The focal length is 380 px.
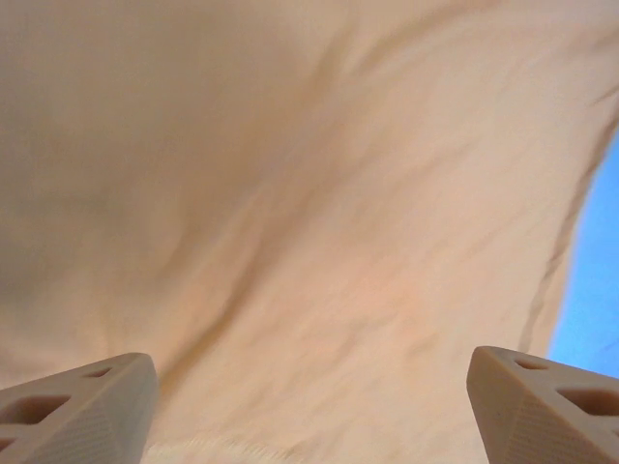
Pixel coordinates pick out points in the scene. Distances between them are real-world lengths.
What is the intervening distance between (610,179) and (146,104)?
0.346 metres

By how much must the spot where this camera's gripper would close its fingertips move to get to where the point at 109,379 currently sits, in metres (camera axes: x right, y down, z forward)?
(-0.041, -0.003, -0.017)

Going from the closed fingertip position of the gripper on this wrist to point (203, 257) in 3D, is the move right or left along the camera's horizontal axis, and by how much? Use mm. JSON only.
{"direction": "left", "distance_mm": 42}

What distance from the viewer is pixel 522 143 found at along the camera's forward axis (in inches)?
9.55

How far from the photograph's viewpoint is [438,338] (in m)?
0.226

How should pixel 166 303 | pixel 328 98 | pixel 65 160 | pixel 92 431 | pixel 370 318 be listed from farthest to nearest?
pixel 370 318
pixel 328 98
pixel 166 303
pixel 65 160
pixel 92 431

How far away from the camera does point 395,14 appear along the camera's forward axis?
0.606 ft

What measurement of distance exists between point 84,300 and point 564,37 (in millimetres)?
320

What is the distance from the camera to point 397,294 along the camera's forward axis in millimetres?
205

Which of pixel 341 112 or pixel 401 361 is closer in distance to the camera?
pixel 341 112

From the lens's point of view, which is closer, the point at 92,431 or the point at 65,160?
the point at 92,431

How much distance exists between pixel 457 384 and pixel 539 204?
13.4cm

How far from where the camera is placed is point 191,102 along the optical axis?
0.145 m

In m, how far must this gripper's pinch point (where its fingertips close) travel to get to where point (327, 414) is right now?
0.116

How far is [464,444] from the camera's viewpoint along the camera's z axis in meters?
0.249

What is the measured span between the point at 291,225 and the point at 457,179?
0.109m

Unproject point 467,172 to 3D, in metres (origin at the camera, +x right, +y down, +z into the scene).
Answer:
(0.095, -0.034, 0.221)

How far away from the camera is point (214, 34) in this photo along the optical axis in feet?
0.479

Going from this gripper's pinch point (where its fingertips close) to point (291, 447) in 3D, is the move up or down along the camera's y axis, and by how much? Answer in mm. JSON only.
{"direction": "down", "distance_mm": 73}

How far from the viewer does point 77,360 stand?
0.136 m

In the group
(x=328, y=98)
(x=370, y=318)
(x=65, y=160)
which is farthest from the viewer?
(x=370, y=318)

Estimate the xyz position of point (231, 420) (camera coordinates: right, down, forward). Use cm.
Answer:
(-3.3, 8.6, 16.8)

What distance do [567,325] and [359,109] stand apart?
252 millimetres

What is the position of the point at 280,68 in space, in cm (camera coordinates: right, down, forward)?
(-1.1, -6.9, 16.0)

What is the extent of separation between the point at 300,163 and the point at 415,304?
0.106m

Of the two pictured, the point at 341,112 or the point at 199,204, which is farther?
the point at 341,112

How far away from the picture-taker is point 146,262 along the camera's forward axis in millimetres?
144
